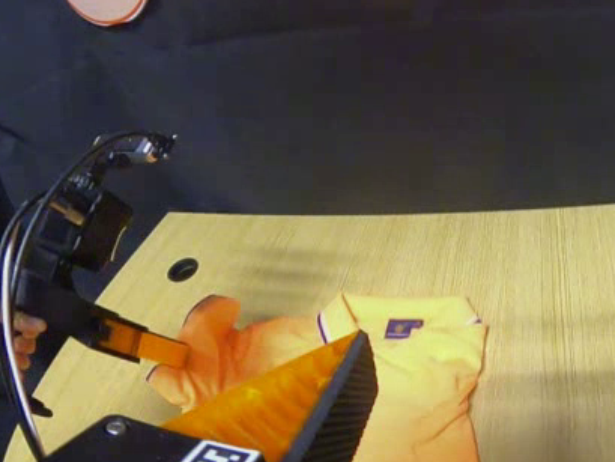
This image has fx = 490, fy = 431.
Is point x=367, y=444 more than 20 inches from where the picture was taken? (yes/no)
No.
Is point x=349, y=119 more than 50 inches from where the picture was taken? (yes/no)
No.
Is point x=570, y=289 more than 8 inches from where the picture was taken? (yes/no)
Yes.
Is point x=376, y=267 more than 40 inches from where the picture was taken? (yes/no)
No.
